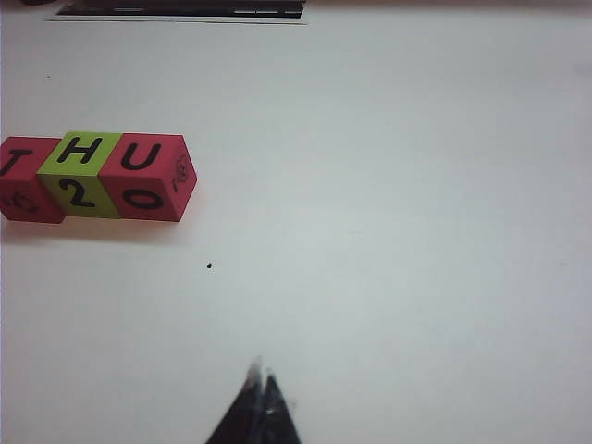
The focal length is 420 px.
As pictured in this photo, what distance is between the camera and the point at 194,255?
319mm

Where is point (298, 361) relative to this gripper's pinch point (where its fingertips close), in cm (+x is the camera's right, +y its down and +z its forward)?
(0.7, 5.0, 16.7)

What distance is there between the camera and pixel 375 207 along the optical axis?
341mm

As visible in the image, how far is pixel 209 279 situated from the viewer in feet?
0.996

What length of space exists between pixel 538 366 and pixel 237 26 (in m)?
0.511

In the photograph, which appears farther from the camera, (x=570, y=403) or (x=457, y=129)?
(x=457, y=129)

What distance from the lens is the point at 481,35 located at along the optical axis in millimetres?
508

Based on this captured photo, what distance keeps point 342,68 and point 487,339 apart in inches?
13.11

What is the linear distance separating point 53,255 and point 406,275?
0.267 m

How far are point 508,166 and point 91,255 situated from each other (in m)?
0.349

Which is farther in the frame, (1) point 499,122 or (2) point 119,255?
(1) point 499,122

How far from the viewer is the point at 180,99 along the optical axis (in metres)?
0.453

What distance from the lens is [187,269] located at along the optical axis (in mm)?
311

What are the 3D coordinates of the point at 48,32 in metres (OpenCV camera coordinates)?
(-0.344, -0.256, 0.573)

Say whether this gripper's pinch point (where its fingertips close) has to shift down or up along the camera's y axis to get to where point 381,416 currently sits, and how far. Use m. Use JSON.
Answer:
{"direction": "down", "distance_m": 0.074}

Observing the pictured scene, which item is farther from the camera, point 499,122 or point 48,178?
point 499,122

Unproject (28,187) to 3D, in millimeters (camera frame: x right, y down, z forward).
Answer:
(-207, -25, 321)

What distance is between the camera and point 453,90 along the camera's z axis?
1.444ft

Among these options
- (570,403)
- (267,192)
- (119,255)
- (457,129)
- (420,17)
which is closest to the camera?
(570,403)

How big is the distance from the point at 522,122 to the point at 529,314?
0.208m

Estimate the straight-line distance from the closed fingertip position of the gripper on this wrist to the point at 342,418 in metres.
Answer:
0.166

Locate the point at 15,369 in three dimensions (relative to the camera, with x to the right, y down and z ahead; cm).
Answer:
(-18.1, 9.4, 26.7)

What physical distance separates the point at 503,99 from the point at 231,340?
35.3 centimetres

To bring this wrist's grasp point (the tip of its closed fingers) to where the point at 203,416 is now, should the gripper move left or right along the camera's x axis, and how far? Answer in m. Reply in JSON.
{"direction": "left", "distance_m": 0.047}

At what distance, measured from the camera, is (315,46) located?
0.512 metres

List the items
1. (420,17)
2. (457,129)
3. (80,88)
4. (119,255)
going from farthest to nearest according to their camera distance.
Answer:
(420,17) → (80,88) → (457,129) → (119,255)

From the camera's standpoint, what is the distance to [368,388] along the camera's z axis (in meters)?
0.250
